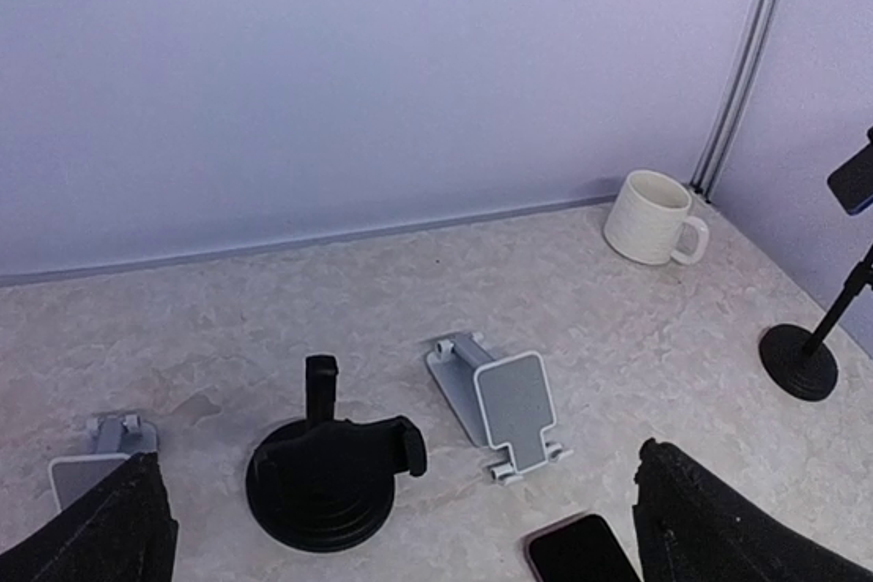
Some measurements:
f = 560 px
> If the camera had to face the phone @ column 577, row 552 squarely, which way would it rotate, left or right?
right
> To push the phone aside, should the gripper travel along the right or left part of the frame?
right
